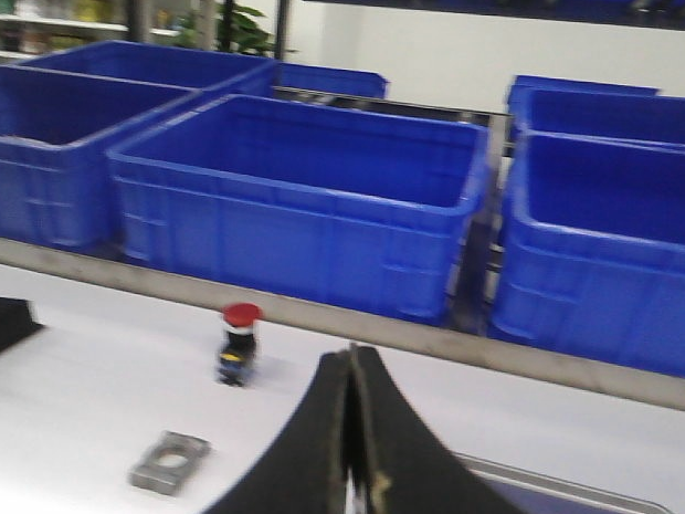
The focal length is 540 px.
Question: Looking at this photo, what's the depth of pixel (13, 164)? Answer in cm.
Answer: 66.8 cm

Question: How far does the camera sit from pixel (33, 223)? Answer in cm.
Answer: 71.4 cm

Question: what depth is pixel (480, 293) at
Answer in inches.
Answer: 27.1 in

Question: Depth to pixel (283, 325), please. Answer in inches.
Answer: 25.8 in

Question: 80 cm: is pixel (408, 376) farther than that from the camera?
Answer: No

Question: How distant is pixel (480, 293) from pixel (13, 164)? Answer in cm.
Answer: 59.8 cm

